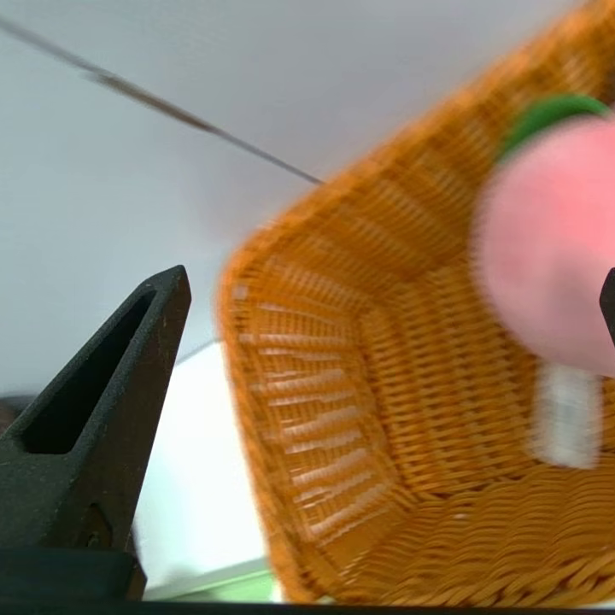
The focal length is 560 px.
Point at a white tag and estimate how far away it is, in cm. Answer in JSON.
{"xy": [566, 430], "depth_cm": 25.7}
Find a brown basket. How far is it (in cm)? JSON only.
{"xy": [418, 515], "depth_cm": 28.7}
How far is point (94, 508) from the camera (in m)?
0.079
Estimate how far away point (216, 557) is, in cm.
40.4
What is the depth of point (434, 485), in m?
0.297
